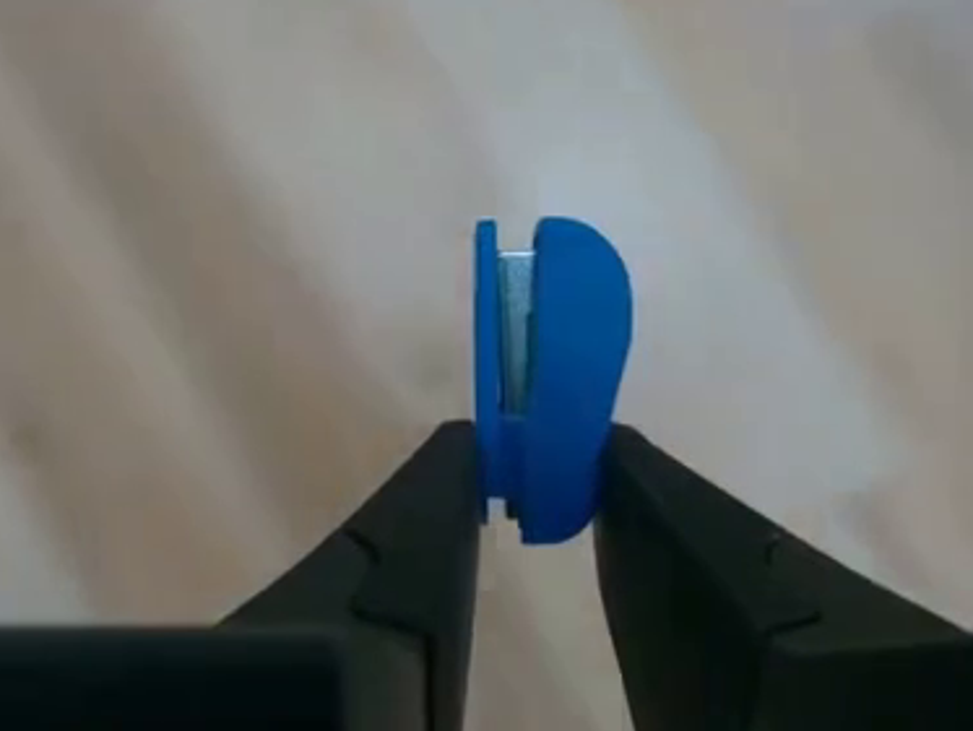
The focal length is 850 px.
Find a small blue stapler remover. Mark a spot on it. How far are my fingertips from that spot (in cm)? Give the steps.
Where the fingertips would meet: at (539, 457), depth ≈ 10.9 cm
Small blue stapler remover: at (547, 375), depth ≈ 10.0 cm
Forward = object depth − fingertip depth = 10.0 − 10.9 = -0.9 cm
Right of the fingertips ≈ 0.0 cm
Down from the fingertips ≈ -1.1 cm
Total distance = √(forward² + right² + down²) = √((-0.9)² + 0.0² + (-1.1)²) = 1.4 cm
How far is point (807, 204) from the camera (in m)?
0.192
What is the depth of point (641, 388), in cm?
18.9
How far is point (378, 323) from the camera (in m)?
0.191
